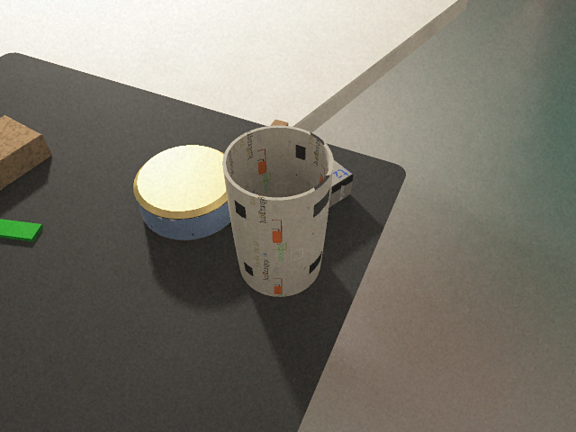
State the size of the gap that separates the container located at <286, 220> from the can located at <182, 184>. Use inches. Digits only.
1
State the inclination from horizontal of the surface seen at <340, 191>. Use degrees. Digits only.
90
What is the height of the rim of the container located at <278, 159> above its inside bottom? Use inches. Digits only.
4
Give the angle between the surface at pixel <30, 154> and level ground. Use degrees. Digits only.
90
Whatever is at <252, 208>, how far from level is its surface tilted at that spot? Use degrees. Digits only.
90
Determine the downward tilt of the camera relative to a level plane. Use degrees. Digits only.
49
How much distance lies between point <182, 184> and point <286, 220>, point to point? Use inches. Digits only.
5
